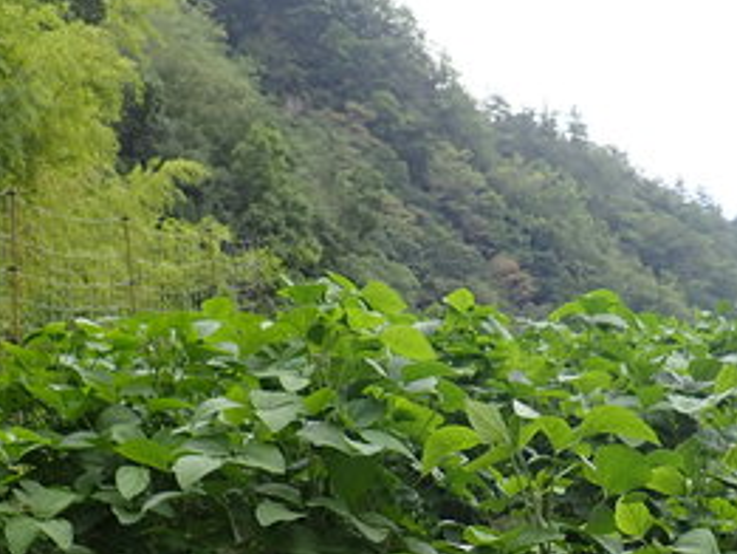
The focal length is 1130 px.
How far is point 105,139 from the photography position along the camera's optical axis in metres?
14.1

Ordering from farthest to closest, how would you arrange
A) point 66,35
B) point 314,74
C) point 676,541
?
point 314,74, point 66,35, point 676,541

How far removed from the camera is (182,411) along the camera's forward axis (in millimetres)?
2299

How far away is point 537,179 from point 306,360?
39.5 m

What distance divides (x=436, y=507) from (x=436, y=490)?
8 centimetres

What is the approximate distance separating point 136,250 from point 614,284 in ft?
62.9

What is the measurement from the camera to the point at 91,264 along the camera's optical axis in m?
10.8

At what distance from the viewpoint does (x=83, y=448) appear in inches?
92.8

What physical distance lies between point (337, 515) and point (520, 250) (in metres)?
30.4

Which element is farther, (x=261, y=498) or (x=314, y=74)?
(x=314, y=74)

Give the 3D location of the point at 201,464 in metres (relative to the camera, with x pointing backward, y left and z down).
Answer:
(-1.82, 0.26, 0.30)

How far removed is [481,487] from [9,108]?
10255 millimetres

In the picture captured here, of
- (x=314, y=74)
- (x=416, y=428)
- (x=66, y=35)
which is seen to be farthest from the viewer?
(x=314, y=74)

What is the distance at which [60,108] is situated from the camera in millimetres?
12748

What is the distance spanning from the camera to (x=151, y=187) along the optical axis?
1573 centimetres

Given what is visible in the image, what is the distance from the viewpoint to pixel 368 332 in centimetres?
235

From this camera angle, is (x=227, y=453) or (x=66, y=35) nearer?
(x=227, y=453)

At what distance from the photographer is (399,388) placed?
7.01 feet

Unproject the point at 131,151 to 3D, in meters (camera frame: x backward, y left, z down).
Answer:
(-29.31, 5.58, -2.94)

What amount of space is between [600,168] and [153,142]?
27.0 meters

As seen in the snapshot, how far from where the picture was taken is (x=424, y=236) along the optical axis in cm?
3489

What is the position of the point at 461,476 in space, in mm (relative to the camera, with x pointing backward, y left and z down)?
(-2014, -166, 357)

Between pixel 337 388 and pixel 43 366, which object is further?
pixel 43 366
